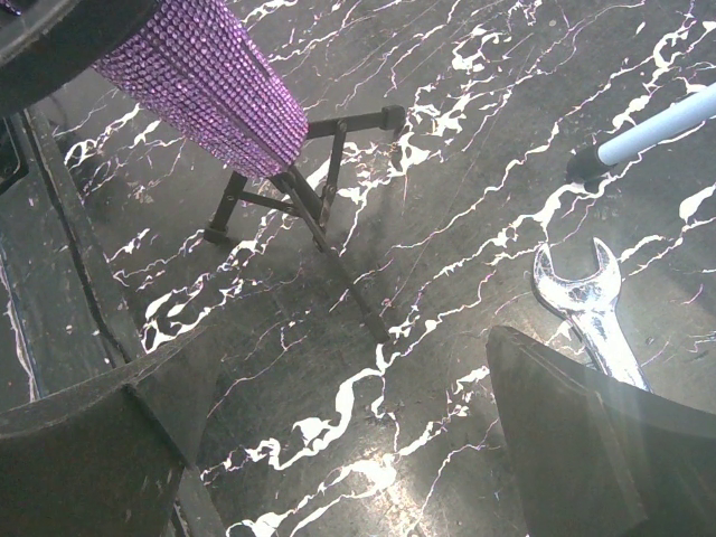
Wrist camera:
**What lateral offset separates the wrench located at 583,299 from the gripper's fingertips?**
right: 13.0 cm

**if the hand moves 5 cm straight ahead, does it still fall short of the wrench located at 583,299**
yep

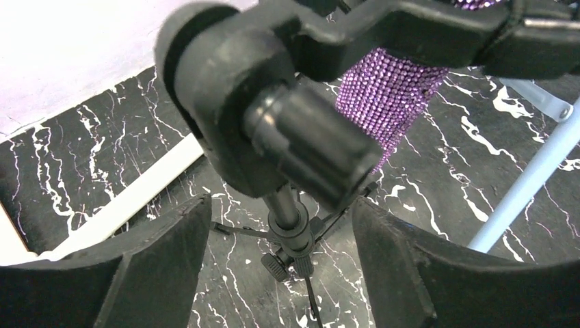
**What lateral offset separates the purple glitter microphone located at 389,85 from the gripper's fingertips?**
right: 4.1 cm

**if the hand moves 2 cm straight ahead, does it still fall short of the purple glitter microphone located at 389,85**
nope

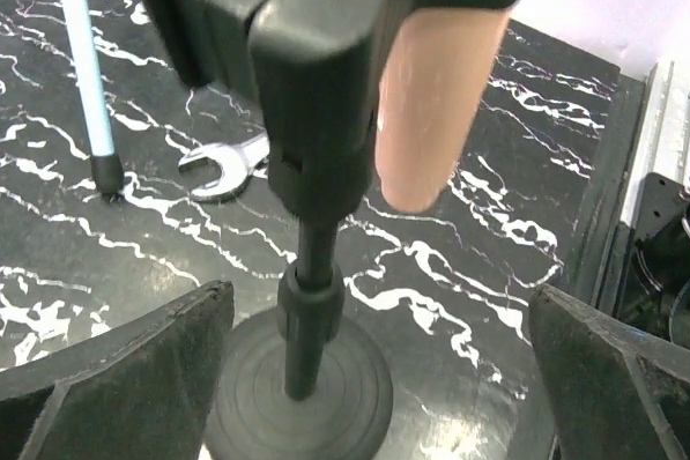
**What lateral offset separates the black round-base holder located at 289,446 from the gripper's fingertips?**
left: 5.0 cm

